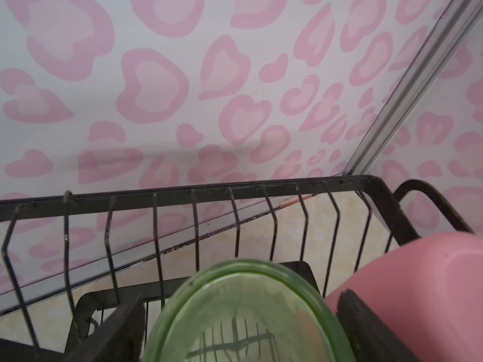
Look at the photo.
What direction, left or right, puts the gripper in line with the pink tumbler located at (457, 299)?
Right for the pink tumbler located at (457, 299).
